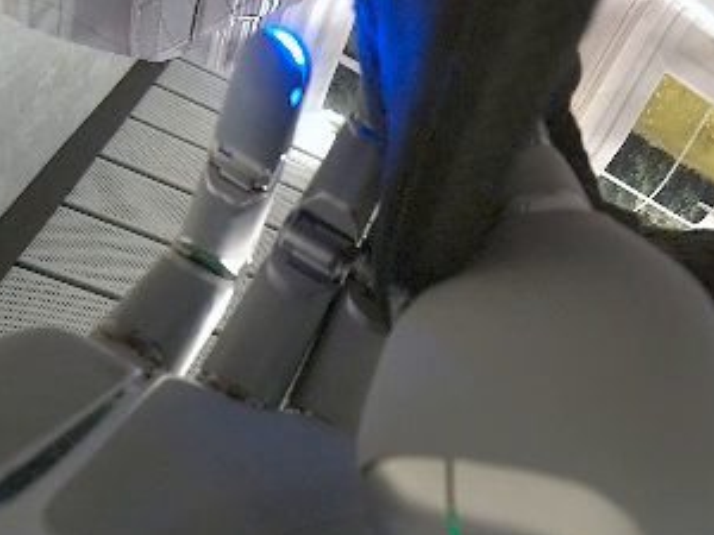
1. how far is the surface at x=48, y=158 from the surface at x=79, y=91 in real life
Somewhere around 0.18 meters.
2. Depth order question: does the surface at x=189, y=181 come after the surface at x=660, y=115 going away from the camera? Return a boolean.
True
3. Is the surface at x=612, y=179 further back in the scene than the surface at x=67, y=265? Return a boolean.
False
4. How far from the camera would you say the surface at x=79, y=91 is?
Roughly 1.42 meters from the viewpoint.
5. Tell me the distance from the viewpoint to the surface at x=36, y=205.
Somewhere near 1.27 meters.
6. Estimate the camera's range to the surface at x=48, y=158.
Roughly 1.37 meters.
